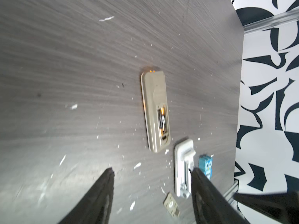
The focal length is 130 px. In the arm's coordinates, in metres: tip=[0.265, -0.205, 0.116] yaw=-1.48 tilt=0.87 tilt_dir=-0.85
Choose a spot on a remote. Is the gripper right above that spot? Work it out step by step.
Remote: at (155, 111)
Spot straight below the gripper: (93, 143)
Error right in the image ≈ 0.094 m
Error up in the image ≈ 0.035 m
Image right, in the arm's axes = (cos(yaw), sin(yaw)) = (cos(-1.48), sin(-1.48)) = (0.091, -0.996)
Image up, in the arm's axes = (-sin(yaw), cos(yaw)) = (0.996, 0.091)
Move = error right * image right + error up * image up = 0.094 * (0.091, -0.996) + 0.035 * (0.996, 0.091) = (0.043, -0.090) m
Target = tip + move = (0.265, -0.205) + (0.043, -0.090) = (0.308, -0.295) m
Length of the move = sqrt(0.043^2 + (-0.090)^2) = 0.100 m
Lined up (within 0.02 m)? 0.100 >= 0.02, so no
